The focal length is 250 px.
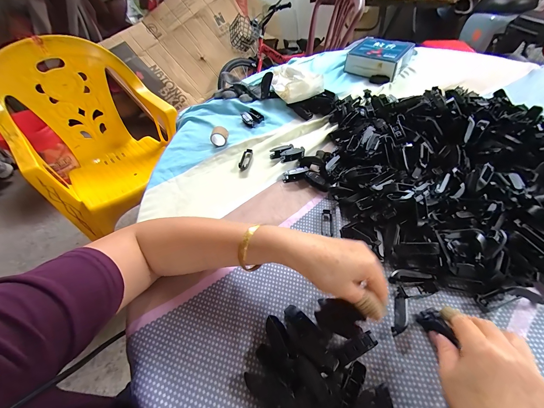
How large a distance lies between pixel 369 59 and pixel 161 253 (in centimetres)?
70.7

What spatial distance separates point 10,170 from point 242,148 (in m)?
2.266

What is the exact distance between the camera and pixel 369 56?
2.201ft

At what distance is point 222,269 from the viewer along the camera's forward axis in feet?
1.120

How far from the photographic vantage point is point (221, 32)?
6.834ft

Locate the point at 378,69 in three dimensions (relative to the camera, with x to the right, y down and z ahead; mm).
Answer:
(288, -362, 670)

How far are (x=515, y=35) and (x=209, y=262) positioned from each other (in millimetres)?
2628

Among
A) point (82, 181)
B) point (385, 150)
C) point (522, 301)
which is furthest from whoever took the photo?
point (82, 181)

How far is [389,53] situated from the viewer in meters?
0.678

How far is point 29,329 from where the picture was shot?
0.190m

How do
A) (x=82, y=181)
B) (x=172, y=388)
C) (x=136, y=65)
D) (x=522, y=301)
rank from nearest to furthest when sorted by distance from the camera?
1. (x=172, y=388)
2. (x=522, y=301)
3. (x=82, y=181)
4. (x=136, y=65)

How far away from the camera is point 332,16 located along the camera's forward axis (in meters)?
1.505

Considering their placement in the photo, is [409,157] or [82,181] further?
[82,181]

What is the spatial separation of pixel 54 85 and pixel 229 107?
3.438ft

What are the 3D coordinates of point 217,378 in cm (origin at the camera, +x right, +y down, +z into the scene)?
(-5.9, 18.9, 27.0)

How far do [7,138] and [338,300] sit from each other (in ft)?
4.254

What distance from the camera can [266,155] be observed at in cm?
50.0

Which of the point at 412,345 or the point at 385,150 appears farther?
the point at 385,150

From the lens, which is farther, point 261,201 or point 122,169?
point 122,169

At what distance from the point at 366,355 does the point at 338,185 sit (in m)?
0.237

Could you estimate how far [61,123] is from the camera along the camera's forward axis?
1190 mm

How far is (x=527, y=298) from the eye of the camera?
0.312 meters

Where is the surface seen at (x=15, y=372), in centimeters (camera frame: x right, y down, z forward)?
(-18.6, 12.2, 18.1)
